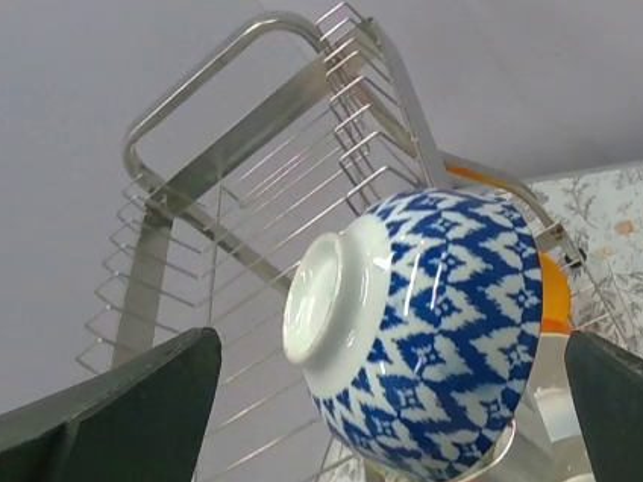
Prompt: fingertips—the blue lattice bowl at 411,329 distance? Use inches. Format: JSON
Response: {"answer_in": 1.3}

